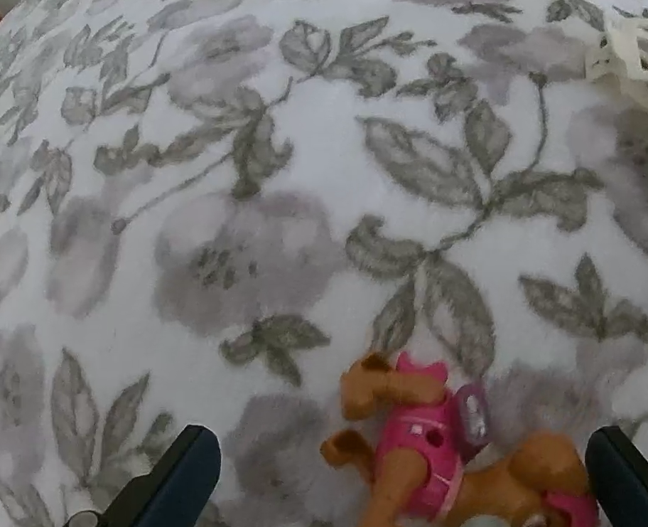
I'd like to know how much farther point column 182, row 94 is than point column 612, row 341 from where the camera is. No need to be exact.
9 centimeters behind.
Which is nearer to us in this shot, point column 642, row 274 or point column 158, row 245?
I'd say point column 642, row 274.
What's the depth of point column 181, row 310 in this frame? No need to be exact.
Close to 16 centimeters.
